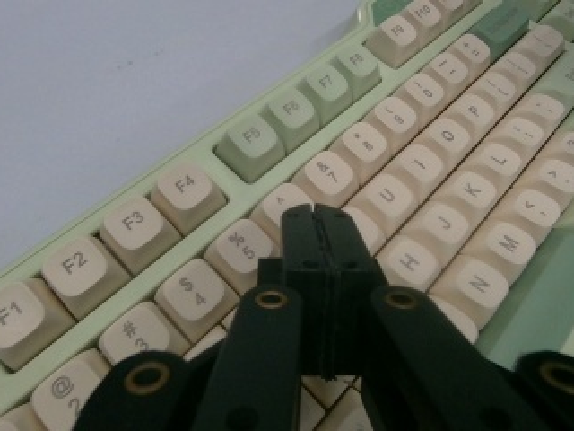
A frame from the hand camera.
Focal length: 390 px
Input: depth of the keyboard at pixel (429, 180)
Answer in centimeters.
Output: 13.6 centimeters.
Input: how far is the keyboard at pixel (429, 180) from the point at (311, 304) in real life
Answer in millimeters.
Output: 80 millimeters.
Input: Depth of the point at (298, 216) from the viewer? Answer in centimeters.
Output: 9.6 centimeters.
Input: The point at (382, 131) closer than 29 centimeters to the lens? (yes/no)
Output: Yes.
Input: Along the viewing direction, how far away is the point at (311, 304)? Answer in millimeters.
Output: 76 millimeters.
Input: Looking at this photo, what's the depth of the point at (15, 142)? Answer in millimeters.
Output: 171 millimeters.
